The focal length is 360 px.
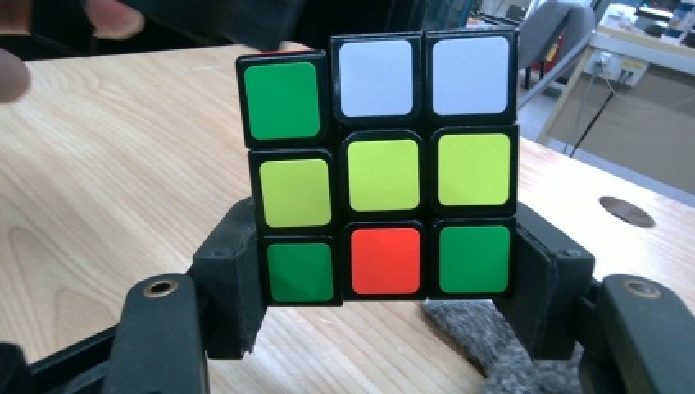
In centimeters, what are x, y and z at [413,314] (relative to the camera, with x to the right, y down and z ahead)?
(3.8, 6.5, 19.9)

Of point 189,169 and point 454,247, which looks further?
point 189,169

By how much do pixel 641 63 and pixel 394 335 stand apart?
1.501 metres

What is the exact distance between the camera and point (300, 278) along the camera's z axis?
0.250 feet

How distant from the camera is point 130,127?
30.3 cm

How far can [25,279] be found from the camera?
173 mm

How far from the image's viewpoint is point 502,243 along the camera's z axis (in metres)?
0.076

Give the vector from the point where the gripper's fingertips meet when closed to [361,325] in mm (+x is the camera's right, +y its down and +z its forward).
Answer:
(-1, 59, 74)

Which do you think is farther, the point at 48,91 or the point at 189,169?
the point at 48,91

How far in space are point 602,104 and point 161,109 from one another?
1496 millimetres

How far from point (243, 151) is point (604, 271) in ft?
0.976

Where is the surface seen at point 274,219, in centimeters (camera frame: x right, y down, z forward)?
(-1.5, 0.4, 7.4)

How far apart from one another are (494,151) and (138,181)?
0.821ft

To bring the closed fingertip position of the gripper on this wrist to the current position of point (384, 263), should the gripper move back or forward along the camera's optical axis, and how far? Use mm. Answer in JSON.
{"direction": "back", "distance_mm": 37}

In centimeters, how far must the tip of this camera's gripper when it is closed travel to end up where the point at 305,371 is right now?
9.1

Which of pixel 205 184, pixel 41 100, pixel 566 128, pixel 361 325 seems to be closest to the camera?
pixel 361 325

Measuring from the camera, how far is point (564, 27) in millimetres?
2994

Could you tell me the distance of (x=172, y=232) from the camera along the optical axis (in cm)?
21.6

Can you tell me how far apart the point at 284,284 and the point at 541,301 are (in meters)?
0.053

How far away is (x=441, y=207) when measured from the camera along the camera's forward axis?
0.243ft

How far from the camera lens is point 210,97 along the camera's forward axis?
0.382 meters

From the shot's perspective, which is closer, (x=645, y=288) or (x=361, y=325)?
(x=645, y=288)

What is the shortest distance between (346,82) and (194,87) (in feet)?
1.255

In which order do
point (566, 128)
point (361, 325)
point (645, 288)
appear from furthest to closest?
point (566, 128) > point (361, 325) > point (645, 288)

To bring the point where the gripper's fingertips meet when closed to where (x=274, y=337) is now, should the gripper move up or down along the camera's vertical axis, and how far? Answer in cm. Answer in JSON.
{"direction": "down", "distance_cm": 6.0}

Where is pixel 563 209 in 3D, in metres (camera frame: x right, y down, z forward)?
(0.199, 0.010, 0.324)

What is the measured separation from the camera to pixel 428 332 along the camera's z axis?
19.1 centimetres
